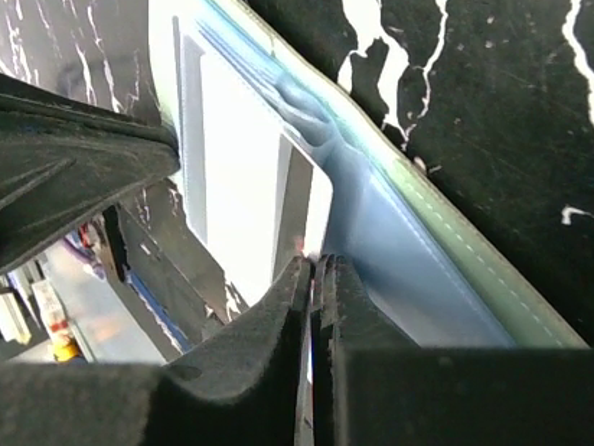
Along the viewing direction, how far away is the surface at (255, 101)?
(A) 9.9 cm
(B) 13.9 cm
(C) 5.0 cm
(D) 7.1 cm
B
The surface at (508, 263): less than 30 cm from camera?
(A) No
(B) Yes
B
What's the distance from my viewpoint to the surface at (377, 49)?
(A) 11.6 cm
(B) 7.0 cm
A
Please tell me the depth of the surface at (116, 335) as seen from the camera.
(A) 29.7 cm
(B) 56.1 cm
B
